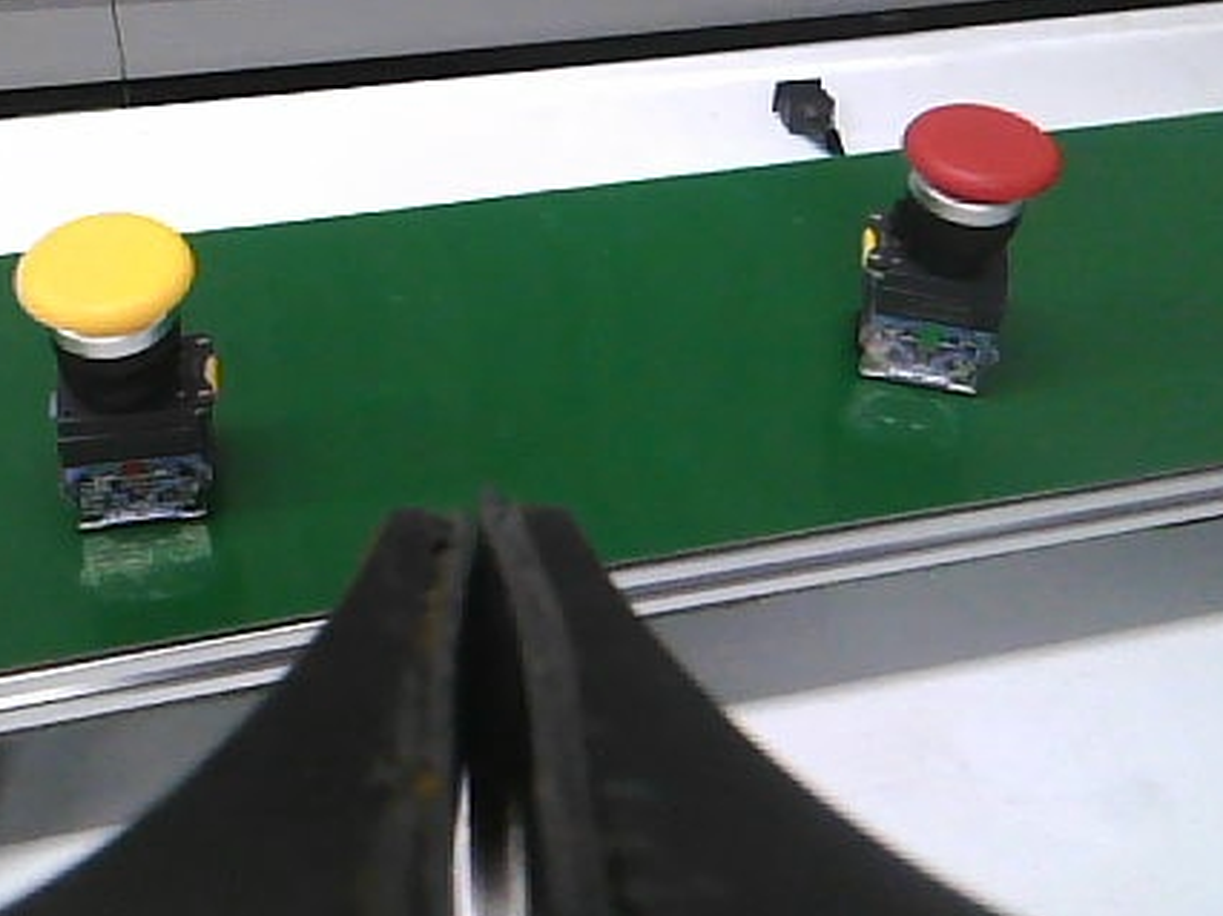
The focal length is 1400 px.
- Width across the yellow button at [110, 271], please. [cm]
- 3.8cm
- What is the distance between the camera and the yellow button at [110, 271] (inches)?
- 12.2in
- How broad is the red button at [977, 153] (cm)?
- 3.9cm
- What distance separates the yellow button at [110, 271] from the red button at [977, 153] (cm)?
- 21.8cm
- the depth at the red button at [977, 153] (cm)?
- 36.3cm
